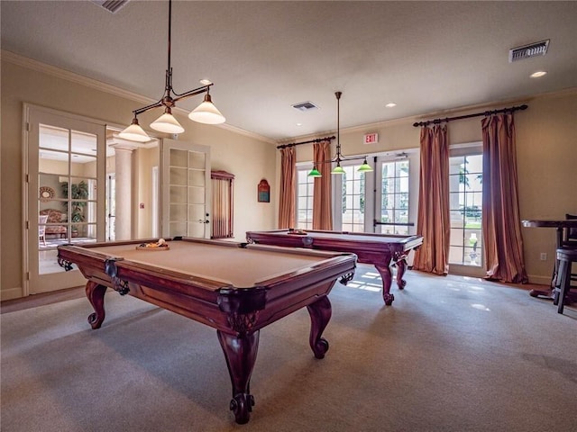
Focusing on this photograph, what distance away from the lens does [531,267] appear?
4.09 m

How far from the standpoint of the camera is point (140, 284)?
1598 mm

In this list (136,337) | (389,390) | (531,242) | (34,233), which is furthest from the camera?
(531,242)

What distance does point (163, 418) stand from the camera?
1.40 meters

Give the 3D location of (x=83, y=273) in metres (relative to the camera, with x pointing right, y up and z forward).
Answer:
(-1.79, -0.50, 2.41)

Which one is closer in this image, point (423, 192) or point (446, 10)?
point (446, 10)

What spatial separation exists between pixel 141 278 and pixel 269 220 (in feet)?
16.9

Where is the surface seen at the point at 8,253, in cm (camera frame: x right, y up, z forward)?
(-320, -43, 317)

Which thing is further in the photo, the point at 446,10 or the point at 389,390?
the point at 446,10

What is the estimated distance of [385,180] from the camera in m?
5.39

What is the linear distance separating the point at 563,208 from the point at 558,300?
1.60m

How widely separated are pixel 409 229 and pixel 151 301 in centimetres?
461

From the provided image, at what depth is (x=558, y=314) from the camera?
284 cm

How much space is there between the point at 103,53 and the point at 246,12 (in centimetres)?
178

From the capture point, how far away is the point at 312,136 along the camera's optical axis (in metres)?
6.18

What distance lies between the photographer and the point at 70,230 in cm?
362

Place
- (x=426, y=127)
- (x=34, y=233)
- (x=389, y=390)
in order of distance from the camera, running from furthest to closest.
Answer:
(x=426, y=127), (x=34, y=233), (x=389, y=390)

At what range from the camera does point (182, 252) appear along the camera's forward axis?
230 centimetres

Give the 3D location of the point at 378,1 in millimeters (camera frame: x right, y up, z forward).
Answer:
(715, 1714, 2207)

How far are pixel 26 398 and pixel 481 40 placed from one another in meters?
4.46

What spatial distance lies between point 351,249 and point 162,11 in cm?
284

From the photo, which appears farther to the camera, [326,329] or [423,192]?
[423,192]

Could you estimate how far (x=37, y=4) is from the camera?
7.54 feet
